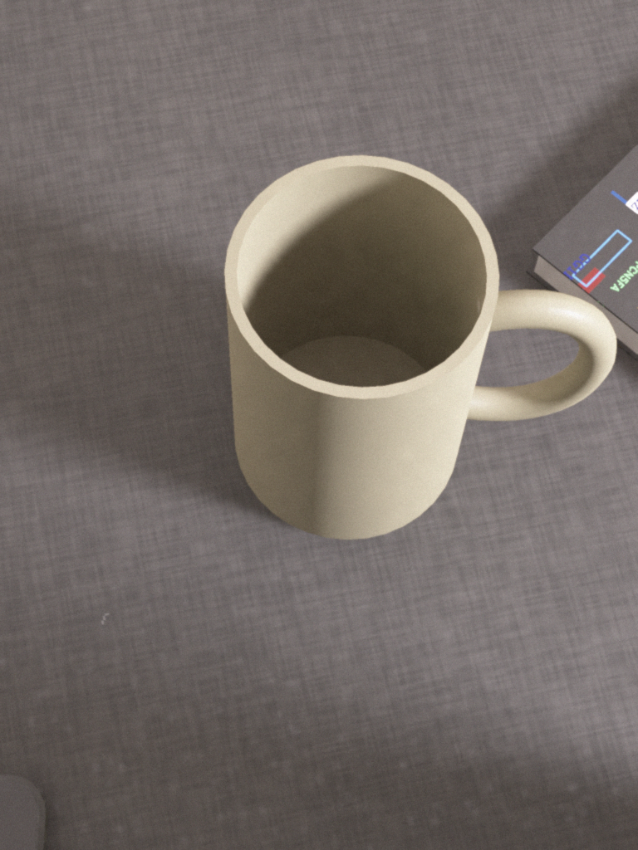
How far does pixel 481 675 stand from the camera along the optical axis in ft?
1.595

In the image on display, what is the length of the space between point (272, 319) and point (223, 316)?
42 millimetres

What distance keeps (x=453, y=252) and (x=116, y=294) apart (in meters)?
0.129

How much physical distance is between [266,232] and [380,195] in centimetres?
3.2

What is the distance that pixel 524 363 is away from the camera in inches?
20.65

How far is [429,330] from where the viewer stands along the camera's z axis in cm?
49.6

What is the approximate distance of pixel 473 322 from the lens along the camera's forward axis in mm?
448

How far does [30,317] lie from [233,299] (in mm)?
130

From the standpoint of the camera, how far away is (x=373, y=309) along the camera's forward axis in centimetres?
50.4

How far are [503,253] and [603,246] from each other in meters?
0.033

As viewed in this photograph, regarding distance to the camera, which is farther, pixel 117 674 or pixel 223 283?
pixel 223 283

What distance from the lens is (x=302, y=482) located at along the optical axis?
0.466 meters

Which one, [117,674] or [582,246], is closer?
[117,674]

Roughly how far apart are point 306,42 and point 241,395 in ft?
0.551

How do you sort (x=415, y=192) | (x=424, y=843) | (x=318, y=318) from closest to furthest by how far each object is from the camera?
(x=415, y=192) → (x=424, y=843) → (x=318, y=318)

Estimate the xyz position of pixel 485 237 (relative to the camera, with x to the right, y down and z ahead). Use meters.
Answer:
(0.041, -0.047, 0.425)

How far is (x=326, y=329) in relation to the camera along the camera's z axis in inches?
20.36

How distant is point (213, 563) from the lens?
49.7cm

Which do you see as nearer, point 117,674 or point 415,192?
point 415,192

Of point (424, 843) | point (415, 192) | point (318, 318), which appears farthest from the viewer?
point (318, 318)

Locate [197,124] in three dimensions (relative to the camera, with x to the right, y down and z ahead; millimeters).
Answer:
(-40, -98, 555)

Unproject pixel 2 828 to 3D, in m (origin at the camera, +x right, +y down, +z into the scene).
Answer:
(-0.085, 0.108, 0.458)

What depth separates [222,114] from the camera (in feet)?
1.828
